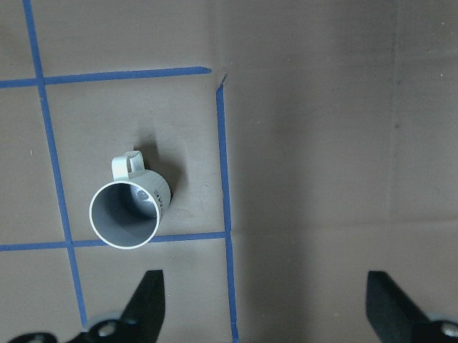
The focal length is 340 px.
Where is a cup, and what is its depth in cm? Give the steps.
Pixel: (127, 207)
Endpoints: (109, 243), (147, 170)
Size in the image = √((147 − 109)² + (243 − 170)²) = 82 px
Actual size ≈ 10.8 cm
Depth = focal length × actual size / size in the image = 340 × 10.8 / 82 = 44.8 cm
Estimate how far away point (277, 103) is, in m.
0.454
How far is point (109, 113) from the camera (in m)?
0.454
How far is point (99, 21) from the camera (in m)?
0.425
